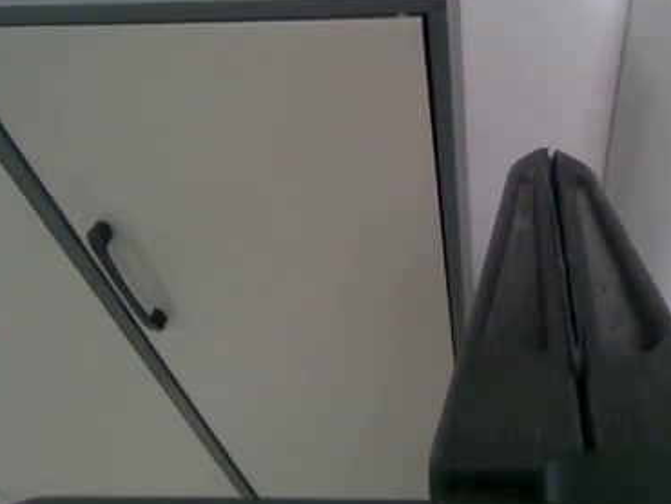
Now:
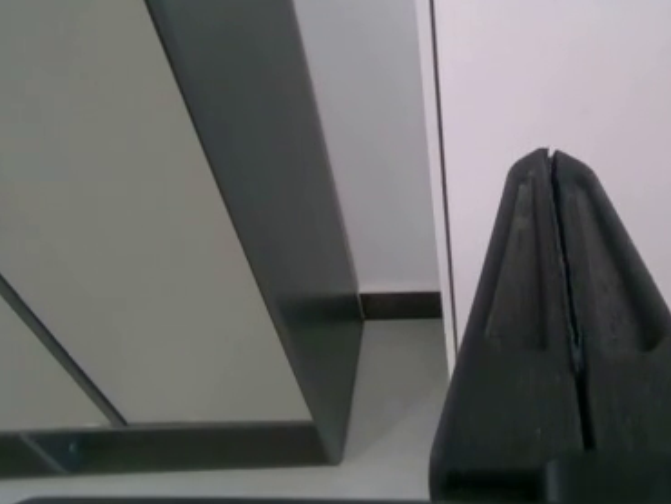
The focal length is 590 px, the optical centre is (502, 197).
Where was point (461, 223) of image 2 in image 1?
out of view
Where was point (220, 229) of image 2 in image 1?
[435, 322]
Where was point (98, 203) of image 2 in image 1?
[303, 299]
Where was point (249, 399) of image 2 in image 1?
[407, 481]
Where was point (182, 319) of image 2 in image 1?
[360, 410]
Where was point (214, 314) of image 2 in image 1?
[399, 404]
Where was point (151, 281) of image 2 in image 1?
[338, 375]
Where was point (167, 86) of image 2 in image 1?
[425, 175]
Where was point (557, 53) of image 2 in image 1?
out of view
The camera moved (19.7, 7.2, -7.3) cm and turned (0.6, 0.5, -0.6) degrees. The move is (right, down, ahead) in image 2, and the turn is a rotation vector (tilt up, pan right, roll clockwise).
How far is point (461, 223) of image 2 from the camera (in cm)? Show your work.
In image 1: out of view, so can't triangulate
Depth by eye ≈ 53.3 cm
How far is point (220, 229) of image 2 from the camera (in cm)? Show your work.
In image 1: (435, 322)
Lens distortion: small
Corrected for the turn = (435, 322) rotated by (-0.6, -0.5, 0.6) degrees = (428, 328)
Disparity in x = 428 − 220 = 208 px
Pixels from centre = 428 − 502 = -74 px
Depth = (focal length × move right − pixels from centre × move ahead) ÷ disparity = (590 × 19.7 − (-74) × (-7.3)) ÷ 208 = (11623 − 540.2) ÷ 208 = 11082.8 ÷ 208 = 53.3 cm
